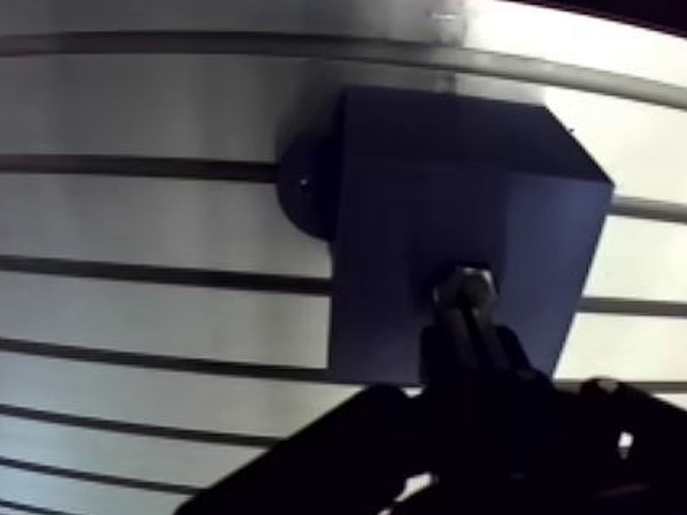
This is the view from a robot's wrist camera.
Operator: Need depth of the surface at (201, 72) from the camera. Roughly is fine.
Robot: 21cm
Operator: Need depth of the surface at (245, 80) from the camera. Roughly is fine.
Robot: 21cm
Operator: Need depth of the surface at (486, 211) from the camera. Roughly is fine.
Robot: 16cm
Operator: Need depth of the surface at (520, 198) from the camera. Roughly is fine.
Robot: 16cm
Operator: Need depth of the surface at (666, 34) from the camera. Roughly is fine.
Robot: 20cm
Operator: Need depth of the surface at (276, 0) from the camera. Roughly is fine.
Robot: 20cm
